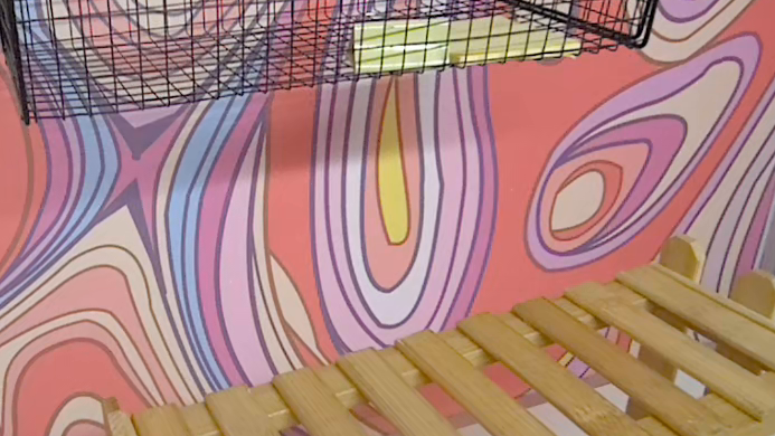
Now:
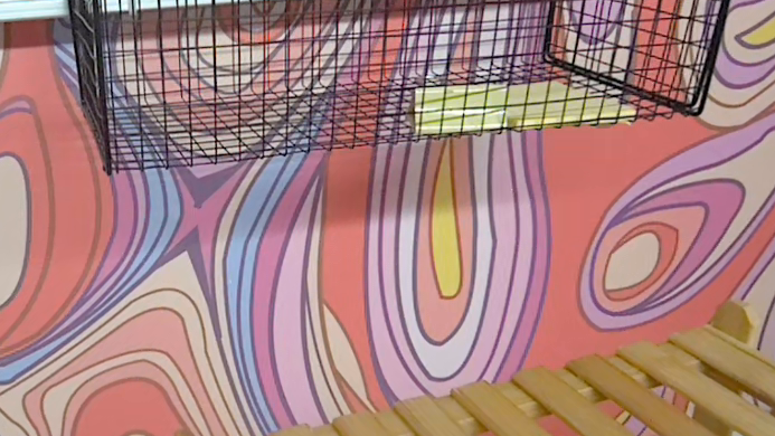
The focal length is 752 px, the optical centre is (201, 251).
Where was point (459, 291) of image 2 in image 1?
[407, 236]
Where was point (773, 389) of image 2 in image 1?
[718, 326]
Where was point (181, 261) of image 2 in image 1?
[121, 215]
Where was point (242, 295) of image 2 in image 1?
[185, 249]
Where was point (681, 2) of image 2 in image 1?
out of view
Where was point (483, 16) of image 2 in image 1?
out of view
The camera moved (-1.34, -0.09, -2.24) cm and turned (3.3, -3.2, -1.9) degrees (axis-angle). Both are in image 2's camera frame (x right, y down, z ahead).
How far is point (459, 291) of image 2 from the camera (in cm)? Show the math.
Match in image 1: (407, 236)
Lens distortion: small
Corrected for the turn = (407, 236) rotated by (-3.3, 3.2, 1.9) degrees = (453, 287)
Shift in x = 453 - 459 = -6 px, too small to triangulate
Depth by eye: about 69.2 cm
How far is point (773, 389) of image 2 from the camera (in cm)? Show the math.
Match in image 1: (718, 326)
Lens distortion: small, but non-square pixels can throw off triangulation
Depth by eye: about 33.8 cm
